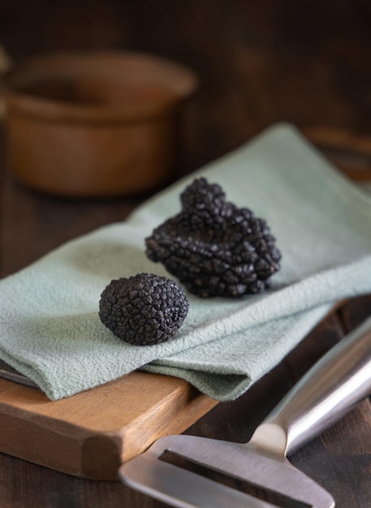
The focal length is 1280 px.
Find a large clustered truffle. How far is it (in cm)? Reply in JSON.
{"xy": [215, 244], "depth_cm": 56.9}
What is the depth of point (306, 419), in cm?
49.4
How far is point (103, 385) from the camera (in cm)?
49.7
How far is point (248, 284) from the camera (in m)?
0.567
